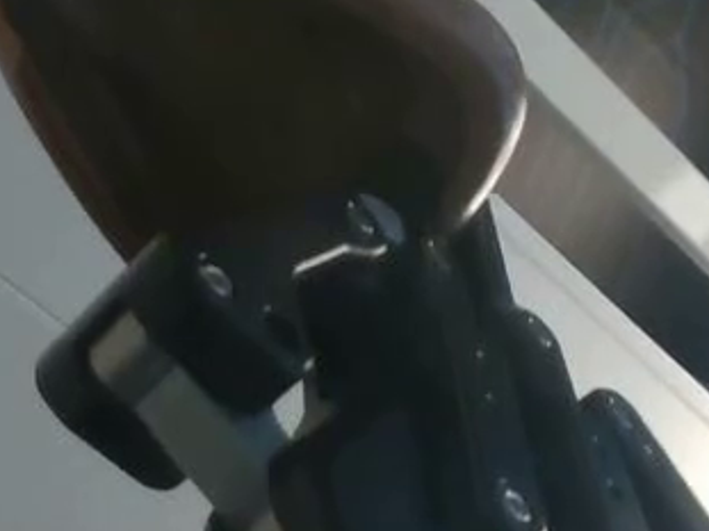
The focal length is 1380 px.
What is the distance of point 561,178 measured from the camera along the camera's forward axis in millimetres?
2146

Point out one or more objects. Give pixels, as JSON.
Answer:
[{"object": "cup", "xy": [256, 44]}]

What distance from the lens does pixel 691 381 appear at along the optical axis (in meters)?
1.640

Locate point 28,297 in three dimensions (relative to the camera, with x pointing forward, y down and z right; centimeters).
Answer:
(133.1, 3.0, -31.6)

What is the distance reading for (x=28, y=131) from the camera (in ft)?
4.252

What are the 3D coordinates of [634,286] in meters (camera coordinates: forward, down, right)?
(2.267, 0.035, 0.444)

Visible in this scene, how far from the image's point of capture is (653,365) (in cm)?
161.4

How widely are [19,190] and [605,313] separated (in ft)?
2.187

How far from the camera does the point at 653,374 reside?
1616mm

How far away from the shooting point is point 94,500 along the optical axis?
4.632ft

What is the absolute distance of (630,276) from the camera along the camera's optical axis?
226.2 cm

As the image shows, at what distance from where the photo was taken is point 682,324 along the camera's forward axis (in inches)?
91.50
